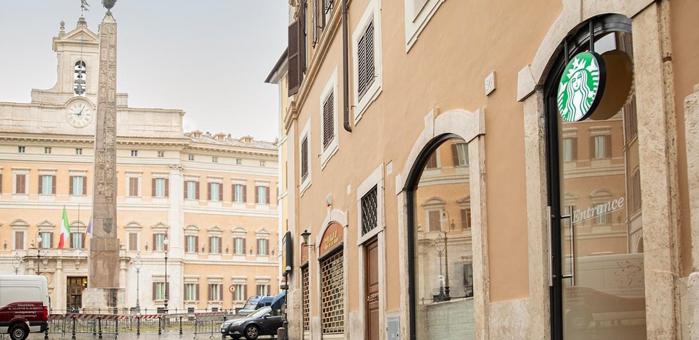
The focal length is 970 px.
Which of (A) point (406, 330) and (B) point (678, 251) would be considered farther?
(A) point (406, 330)

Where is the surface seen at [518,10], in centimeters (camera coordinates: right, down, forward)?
(134, -126, 769)

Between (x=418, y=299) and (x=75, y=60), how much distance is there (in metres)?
63.5

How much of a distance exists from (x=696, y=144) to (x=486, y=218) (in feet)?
12.4

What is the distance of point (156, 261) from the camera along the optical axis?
69.6 meters

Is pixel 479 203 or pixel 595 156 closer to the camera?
pixel 595 156

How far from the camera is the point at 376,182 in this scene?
44.4 feet

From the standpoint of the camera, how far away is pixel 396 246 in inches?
480

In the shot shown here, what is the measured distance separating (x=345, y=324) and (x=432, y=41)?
707 centimetres

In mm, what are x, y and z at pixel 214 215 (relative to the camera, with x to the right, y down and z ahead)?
(-10085, 3394, 72774)

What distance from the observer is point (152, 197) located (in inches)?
2781

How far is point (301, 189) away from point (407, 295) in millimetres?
11719

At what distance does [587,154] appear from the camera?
21.6 ft

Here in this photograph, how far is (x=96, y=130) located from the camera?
43.2 metres

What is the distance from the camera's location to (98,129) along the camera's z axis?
4341 centimetres

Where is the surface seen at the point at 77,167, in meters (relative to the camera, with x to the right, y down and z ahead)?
(-19.23, -0.18, 69.02)

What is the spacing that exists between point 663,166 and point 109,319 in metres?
34.9

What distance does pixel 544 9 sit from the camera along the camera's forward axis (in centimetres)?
713

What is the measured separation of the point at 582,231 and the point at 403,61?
220 inches

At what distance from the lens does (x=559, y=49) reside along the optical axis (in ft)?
22.5

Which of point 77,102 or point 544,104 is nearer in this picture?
point 544,104

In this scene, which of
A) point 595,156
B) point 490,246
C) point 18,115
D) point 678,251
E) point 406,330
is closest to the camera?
point 678,251

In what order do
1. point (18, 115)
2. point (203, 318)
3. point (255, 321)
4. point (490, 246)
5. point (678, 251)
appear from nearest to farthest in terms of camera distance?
1. point (678, 251)
2. point (490, 246)
3. point (255, 321)
4. point (203, 318)
5. point (18, 115)
